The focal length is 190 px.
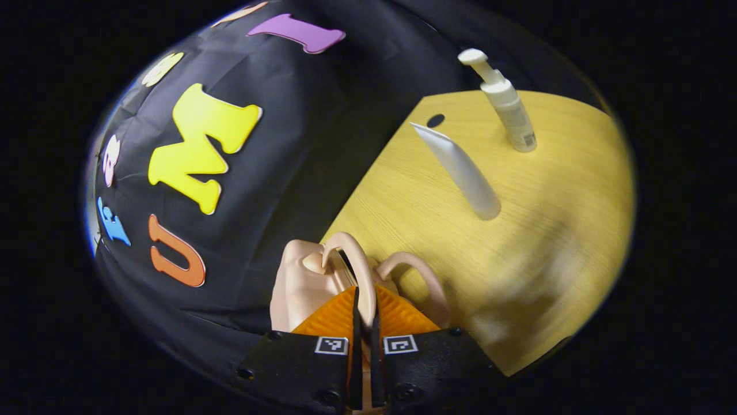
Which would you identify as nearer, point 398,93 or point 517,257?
point 517,257

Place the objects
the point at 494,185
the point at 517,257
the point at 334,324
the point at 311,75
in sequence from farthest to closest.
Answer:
the point at 311,75 → the point at 494,185 → the point at 517,257 → the point at 334,324

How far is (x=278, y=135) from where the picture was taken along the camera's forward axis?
0.36 meters

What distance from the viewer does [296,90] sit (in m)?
0.33

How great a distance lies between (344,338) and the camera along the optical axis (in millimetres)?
63

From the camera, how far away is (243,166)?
0.35 m

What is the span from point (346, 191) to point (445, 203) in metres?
0.31

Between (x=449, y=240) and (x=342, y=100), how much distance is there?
0.45 metres

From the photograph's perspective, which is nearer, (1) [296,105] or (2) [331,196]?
(1) [296,105]

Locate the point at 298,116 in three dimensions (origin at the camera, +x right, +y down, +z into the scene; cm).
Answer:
(-16.8, -25.6, 36.5)

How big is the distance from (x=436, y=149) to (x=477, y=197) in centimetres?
8.1

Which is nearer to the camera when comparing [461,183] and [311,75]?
[461,183]

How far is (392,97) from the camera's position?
456mm

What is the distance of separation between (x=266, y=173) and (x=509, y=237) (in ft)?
1.64

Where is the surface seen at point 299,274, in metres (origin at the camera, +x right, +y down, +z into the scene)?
(-0.068, 0.073, 0.162)

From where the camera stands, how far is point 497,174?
8.60 inches

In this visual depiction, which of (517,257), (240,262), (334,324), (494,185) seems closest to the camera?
(334,324)

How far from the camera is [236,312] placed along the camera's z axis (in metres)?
0.51

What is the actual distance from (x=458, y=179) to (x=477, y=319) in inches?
7.17

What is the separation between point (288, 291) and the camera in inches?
5.70

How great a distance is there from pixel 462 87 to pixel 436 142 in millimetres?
760

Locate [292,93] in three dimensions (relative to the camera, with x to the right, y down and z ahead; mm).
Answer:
(-183, -320, 329)

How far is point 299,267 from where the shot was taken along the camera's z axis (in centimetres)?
16.9
